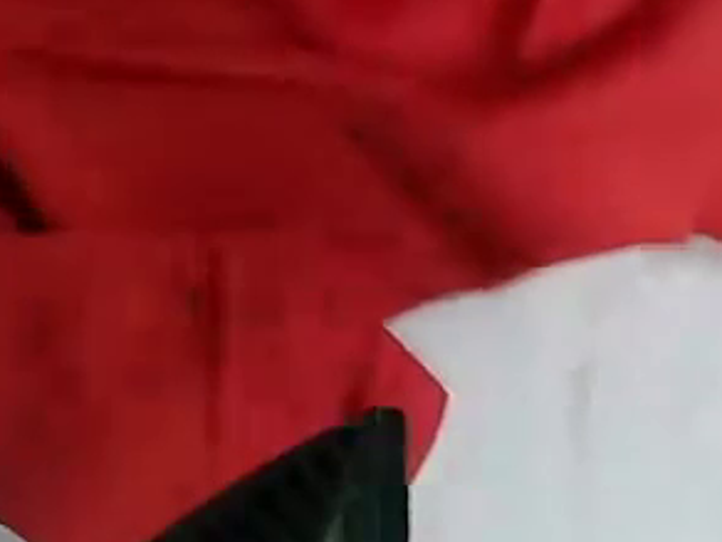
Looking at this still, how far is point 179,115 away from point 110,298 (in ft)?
0.109

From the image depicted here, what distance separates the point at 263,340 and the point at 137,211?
0.098 ft

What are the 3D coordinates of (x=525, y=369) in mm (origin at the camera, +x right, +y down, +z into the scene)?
(30, 18, 203)

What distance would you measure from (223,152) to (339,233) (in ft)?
0.077

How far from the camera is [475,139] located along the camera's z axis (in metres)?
0.172

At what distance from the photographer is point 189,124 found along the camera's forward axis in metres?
0.188

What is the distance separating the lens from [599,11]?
7.25 inches

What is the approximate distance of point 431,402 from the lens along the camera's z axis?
0.624ft

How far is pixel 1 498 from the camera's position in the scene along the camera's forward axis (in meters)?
0.170

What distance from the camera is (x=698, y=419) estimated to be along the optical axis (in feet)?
0.670

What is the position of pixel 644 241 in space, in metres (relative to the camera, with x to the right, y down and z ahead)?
(0.045, -0.005, 0.176)

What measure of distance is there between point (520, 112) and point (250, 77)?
4.6 centimetres

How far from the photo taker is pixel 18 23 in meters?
0.188

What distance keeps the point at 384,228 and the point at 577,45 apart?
44 mm

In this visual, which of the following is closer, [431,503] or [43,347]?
[43,347]

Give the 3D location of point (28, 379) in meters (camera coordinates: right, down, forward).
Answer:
(-0.049, 0.016, 0.171)

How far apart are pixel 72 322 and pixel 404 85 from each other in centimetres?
6.4

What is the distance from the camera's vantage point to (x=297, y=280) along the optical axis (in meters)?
0.182

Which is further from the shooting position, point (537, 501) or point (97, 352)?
point (537, 501)

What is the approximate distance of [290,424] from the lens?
17.9 centimetres
